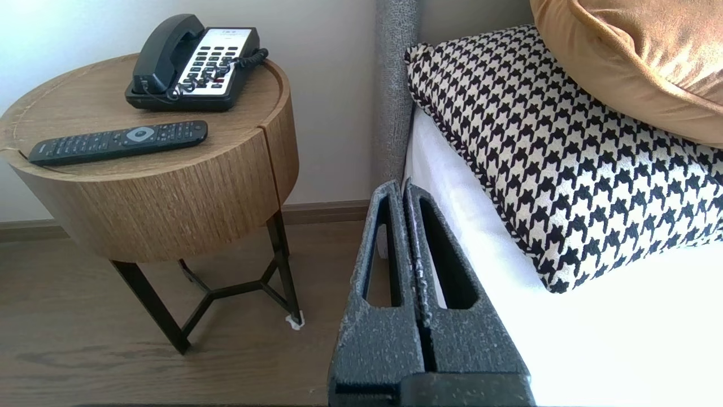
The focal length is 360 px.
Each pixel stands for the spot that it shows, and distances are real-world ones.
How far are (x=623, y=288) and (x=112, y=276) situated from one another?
1.19 meters

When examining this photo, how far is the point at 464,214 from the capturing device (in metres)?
0.40

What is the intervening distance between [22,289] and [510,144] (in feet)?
4.27

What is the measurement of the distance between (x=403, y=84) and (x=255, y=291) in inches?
27.88

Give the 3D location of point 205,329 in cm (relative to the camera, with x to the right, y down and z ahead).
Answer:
(-39.9, 31.0, 91.7)

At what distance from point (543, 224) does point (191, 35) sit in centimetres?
59.8

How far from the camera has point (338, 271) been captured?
1.03 meters

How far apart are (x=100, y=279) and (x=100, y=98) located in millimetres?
684

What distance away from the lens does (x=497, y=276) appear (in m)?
0.34

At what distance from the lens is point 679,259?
351 millimetres

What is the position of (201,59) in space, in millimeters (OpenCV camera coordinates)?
(-248, -230, 556)

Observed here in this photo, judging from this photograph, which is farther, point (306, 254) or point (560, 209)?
point (306, 254)

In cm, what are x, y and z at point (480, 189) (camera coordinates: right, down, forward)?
(12.9, -2.0, 39.5)

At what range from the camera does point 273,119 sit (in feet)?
1.66

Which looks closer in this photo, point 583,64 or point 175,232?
point 583,64

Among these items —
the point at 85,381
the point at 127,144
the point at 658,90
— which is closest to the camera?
the point at 658,90

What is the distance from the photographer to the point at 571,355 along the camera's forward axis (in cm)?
29.9

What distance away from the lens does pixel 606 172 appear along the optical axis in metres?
0.29

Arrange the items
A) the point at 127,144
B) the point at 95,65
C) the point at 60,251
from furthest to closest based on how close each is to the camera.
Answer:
the point at 60,251 > the point at 95,65 > the point at 127,144

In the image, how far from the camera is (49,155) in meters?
0.43

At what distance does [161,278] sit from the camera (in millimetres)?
1025

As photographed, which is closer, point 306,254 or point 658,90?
point 658,90

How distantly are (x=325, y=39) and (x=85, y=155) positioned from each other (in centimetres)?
51.5
